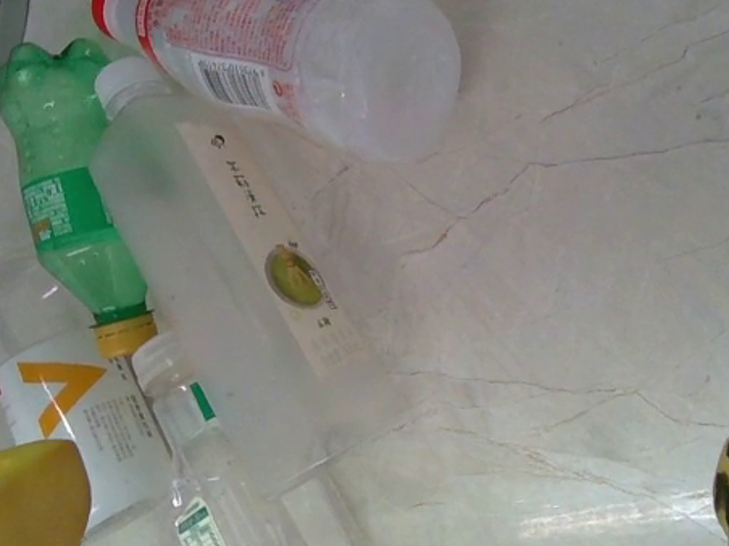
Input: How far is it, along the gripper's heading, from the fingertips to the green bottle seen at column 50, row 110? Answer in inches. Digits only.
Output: 9
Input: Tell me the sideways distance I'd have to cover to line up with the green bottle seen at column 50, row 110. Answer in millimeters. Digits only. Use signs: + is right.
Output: -166
